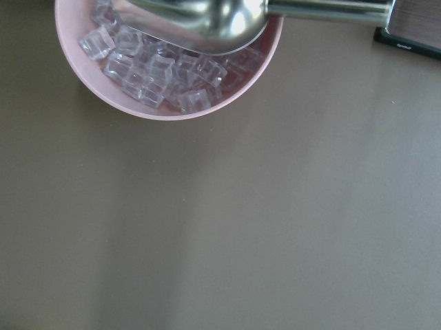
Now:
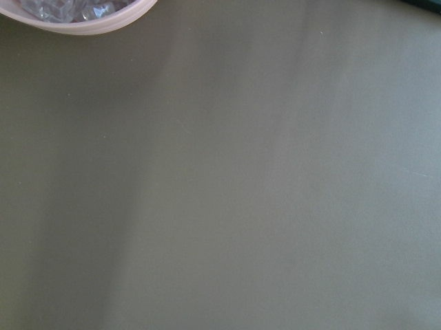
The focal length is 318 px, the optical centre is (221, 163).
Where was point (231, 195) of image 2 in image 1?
[302, 259]
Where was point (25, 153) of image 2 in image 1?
[113, 214]
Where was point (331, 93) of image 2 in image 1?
[402, 161]
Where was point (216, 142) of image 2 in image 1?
[289, 207]
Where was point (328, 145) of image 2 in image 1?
[399, 212]
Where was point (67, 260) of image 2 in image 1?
[146, 316]
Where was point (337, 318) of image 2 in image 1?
out of view
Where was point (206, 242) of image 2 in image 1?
[277, 304]
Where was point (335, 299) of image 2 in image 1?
out of view
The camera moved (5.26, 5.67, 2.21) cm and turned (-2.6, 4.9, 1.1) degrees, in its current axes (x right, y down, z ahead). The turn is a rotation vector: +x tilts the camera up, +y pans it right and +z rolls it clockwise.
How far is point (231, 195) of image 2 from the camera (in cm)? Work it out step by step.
Same point in image 1: (302, 259)
Lens distortion: small
Without the rotation = (302, 259) rotated by (2.6, -4.9, -1.1) degrees = (274, 241)
Parallax in y = 241 − 195 = 46 px
Pixels from centre = 241 − 163 = 78 px
Depth = (focal length × move down − pixels from centre × move ahead) ÷ parallax = (318 × 5.67 − 78 × 2.21) ÷ 46 = (1803.06 − 172.38) ÷ 46 = 1630.68 ÷ 46 = 35.4 cm
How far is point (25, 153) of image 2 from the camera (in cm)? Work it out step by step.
Same point in image 1: (113, 214)
Lens distortion: small
Without the rotation = (113, 214) rotated by (2.6, -4.9, -1.1) degrees = (83, 203)
Parallax in x = 83 − 25 = 58 px
Pixels from centre = 83 − 221 = -138 px
Depth = (focal length × move right − pixels from centre × move ahead) ÷ parallax = (318 × 5.26 − (-138) × 2.21) ÷ 58 = (1672.68 − (-304.98)) ÷ 58 = 1977.66 ÷ 58 = 34.1 cm
